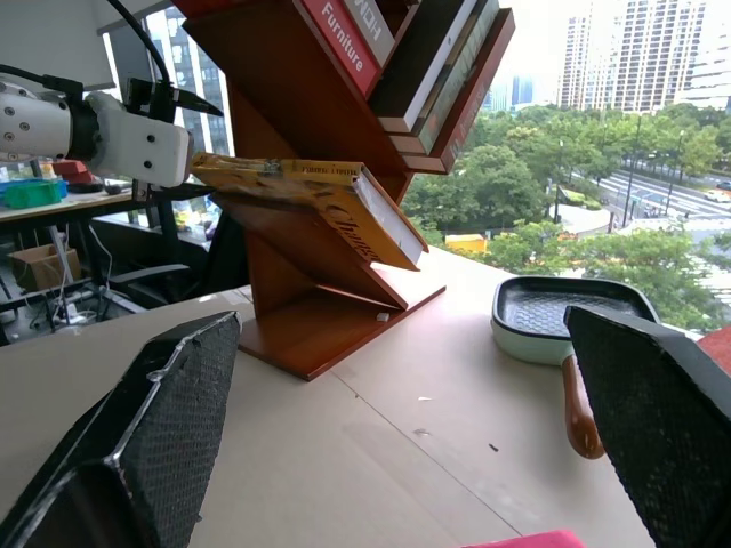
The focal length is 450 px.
How far into the scene is pixel <583, 367>, counting from the camera?
=> ~9.5 centimetres.
what is distance of pixel <329, 453> to the camera
=> ~34.7 centimetres.
the camera and pixel <200, 485> less than 5 centimetres apart?
=> No.
Depth of pixel <372, 354> from the viewer?
=> ~47.5 centimetres.
